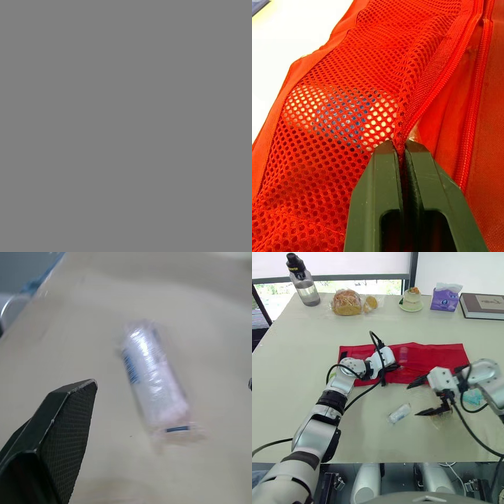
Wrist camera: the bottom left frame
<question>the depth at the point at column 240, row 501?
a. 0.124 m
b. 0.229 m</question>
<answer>a. 0.124 m</answer>
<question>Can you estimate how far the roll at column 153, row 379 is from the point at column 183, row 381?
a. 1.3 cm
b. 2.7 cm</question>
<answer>b. 2.7 cm</answer>
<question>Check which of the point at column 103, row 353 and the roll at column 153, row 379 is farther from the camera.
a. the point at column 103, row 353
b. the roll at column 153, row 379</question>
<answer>a. the point at column 103, row 353</answer>
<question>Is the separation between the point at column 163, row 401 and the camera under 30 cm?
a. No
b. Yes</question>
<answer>b. Yes</answer>
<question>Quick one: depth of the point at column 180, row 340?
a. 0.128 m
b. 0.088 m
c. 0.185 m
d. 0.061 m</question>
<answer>c. 0.185 m</answer>
